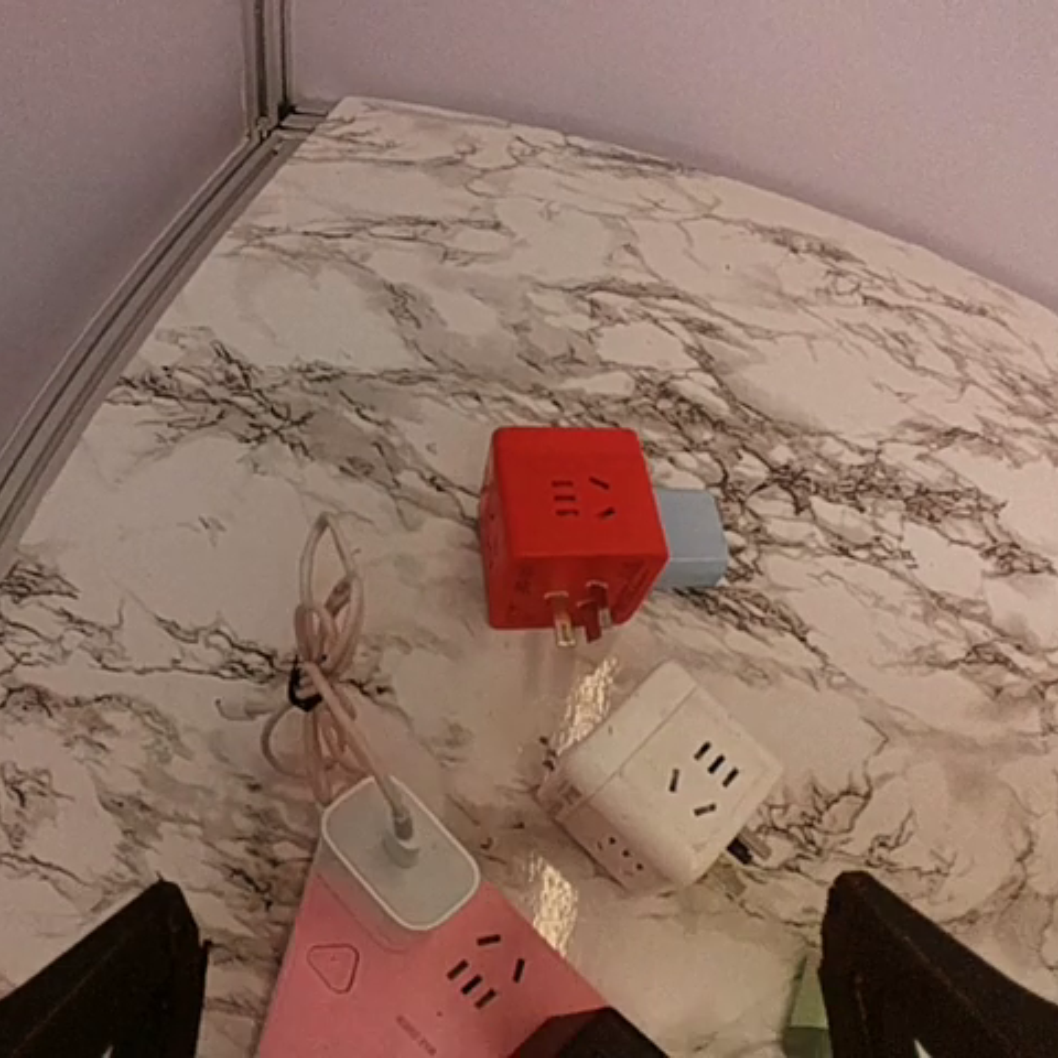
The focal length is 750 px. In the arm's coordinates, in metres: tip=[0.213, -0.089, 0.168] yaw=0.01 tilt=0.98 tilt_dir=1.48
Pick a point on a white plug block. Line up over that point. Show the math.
White plug block: at (397, 902)
Going straight down, the gripper lands at: (451, 943)
Gap right in the image ≈ -0.017 m
Gap up in the image ≈ 0.010 m
Image right, in the arm's axes = (cos(yaw), sin(yaw)) = (cos(0.01), sin(0.01)) = (1.000, 0.010)
Image up, in the arm's axes = (-sin(yaw), cos(yaw)) = (-0.010, 1.000)
Move = gap right * image right + gap up * image up = -0.017 * (1.000, 0.010) + 0.010 * (-0.010, 1.000) = (-0.017, 0.010) m
New position = tip + move = (0.213, -0.089) + (-0.017, 0.010) = (0.196, -0.079) m
Distance to move = sqrt((-0.017)^2 + 0.010^2) = 0.01972 m
Lined up before the move (within 0.02 m)? 0.01972 < 0.02, so yes
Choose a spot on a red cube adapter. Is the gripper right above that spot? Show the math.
Red cube adapter: at (574, 552)
Going straight down, the gripper lands at: (451, 943)
Gap right in the image ≈ 0.038 m
Gap up in the image ≈ 0.129 m
Image right, in the arm's axes = (cos(yaw), sin(yaw)) = (cos(0.01), sin(0.01)) = (1.000, 0.010)
Image up, in the arm's axes = (-sin(yaw), cos(yaw)) = (-0.010, 1.000)
Move = gap right * image right + gap up * image up = 0.038 * (1.000, 0.010) + 0.129 * (-0.010, 1.000) = (0.037, 0.129) m
New position = tip + move = (0.213, -0.089) + (0.037, 0.129) = (0.250, 0.040) m
Distance to move = sqrt(0.037^2 + 0.129^2) = 0.134 m
Lined up (within 0.02 m)? 0.134 >= 0.02, so no
